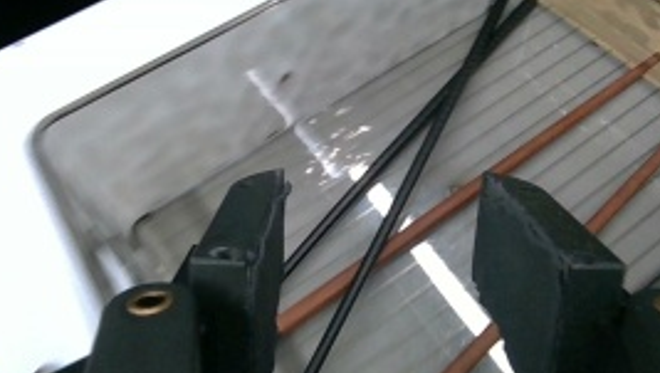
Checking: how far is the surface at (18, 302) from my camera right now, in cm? 23.0cm
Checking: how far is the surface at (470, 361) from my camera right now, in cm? 19.9cm
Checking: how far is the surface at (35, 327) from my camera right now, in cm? 22.4cm
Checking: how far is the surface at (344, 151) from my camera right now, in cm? 25.0cm
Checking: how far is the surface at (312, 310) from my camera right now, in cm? 21.0cm
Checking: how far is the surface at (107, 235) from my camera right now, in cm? 20.3cm
